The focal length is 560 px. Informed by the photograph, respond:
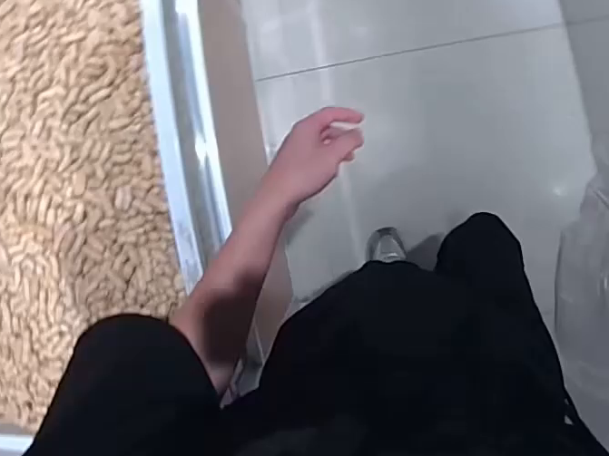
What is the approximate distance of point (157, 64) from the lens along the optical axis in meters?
0.643

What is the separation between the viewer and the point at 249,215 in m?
0.504

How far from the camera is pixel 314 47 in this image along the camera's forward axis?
1.463 m

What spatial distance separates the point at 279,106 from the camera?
1442 millimetres

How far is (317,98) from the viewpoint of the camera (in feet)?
4.855

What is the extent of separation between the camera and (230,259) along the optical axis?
488 millimetres

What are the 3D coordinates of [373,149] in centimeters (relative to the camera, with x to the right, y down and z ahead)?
(18.8, -21.5, 150.9)

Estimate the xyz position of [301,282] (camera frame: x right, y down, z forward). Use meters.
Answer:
(-0.008, 0.147, 1.491)

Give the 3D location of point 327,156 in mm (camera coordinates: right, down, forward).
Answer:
(22, -68, 527)

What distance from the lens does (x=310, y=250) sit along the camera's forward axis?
1.505 meters

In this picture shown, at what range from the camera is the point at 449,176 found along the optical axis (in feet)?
4.957

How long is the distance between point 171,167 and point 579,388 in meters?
0.601

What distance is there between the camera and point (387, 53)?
4.765ft
